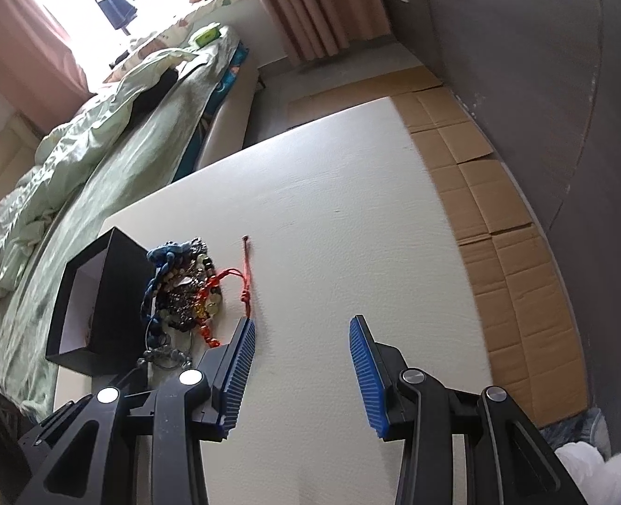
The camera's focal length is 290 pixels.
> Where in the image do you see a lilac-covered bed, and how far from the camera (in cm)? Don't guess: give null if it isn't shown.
null
> Can the camera see the box right now?
Yes
> what is distance between the surface at (101,197) and the surface at (416,179)
(Unit: cm) Digits only.
55.2
